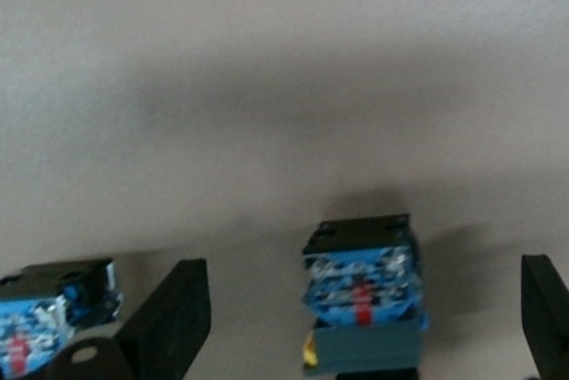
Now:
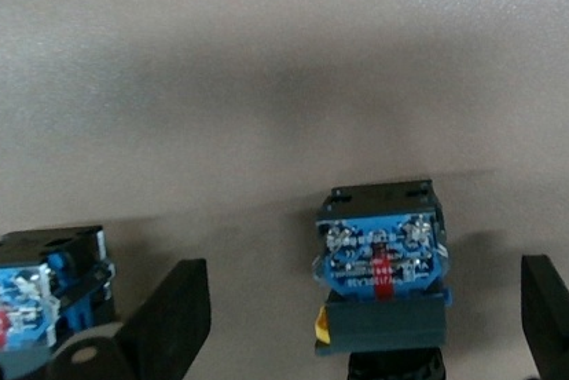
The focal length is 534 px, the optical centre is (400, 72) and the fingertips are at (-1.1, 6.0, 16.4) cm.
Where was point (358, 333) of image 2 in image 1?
[342, 356]
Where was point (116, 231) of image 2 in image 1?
[124, 263]
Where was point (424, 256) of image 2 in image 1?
[399, 286]
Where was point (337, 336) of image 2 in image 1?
[323, 359]
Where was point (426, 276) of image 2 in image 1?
[402, 303]
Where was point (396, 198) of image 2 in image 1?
[375, 233]
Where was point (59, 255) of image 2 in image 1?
[74, 287]
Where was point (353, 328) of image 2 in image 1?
[338, 351]
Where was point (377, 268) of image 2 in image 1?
[357, 297]
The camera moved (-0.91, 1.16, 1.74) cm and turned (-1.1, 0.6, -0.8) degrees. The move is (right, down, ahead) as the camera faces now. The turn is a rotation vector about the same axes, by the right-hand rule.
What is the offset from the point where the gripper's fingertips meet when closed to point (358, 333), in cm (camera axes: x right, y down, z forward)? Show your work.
Same point in image 1: (342, 356)
Lens distortion: small
Without the rotation = (342, 356) rotated by (1.1, -0.6, 0.8) degrees = (333, 342)
Shift in x = 333 - 358 = -25 px
Pixels from centre = 333 - 400 = -67 px
Depth = (focal length × move right - pixels from centre × move ahead) / shift = (534 × (-0.91) - (-67) × 1.74) / (-25) = (-485.94 - (-116.58)) / (-25) = -369.36 / (-25) = 14.8 cm
Right of the camera = (x - centre x) × depth / focal length = (358 - 400) × 14.8 / 534 = -1.2 cm
Down from the camera = (y - centre y) × depth / focal length = (333 - 72) × 14.8 / 534 = 7.2 cm
Offset = (right, down, depth) - fingertips = (-1.2, 7.2, 14.8) - (-1.1, 6.0, 16.4) = (-0.1, 1.2, -1.6) cm
Would the fingertips close on that exact spot? maybe
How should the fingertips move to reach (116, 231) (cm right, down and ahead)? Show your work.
Same point in image 1: (124, 263)
Lens distortion: small
Without the rotation = (124, 263) rotated by (1.1, -0.6, 0.8) degrees = (116, 249)
Shift in y = 249 - 231 = 18 px
Pixels from centre = 249 - 72 = 177 px
Depth = (focal length × move down - pixels from centre × move ahead) / shift = (534 × 1.16 - 177 × 1.74) / 18 = (619.44 - 307.98) / 18 = 311.46 / 18 = 17.3 cm
Right of the camera = (x - centre x) × depth / focal length = (116 - 400) × 17.3 / 534 = -9.2 cm
Down from the camera = (y - centre y) × depth / focal length = (231 - 72) × 17.3 / 534 = 5.2 cm
Offset = (right, down, depth) - fingertips = (-9.2, 5.2, 17.3) - (-1.1, 6.0, 16.4) = (-8.1, -0.8, 0.9) cm
Would the fingertips close on that exact spot? no
